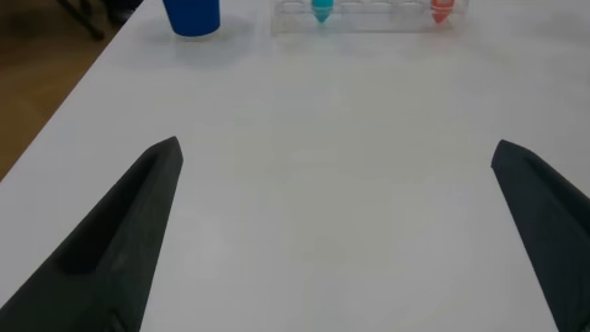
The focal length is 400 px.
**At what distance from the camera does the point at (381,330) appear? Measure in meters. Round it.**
The point at (381,330) is at a depth of 0.23 meters.

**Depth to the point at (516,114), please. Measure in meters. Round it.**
The camera is separated from the point at (516,114) by 0.37 meters.

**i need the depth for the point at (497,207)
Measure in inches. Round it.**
The point at (497,207) sits 11 inches from the camera.

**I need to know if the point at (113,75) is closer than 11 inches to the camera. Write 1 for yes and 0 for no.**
0

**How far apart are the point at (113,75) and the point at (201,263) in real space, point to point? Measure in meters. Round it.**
The segment joining the point at (113,75) and the point at (201,263) has a length of 0.27 meters.

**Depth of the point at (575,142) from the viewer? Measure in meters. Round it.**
The camera is separated from the point at (575,142) by 0.34 meters.

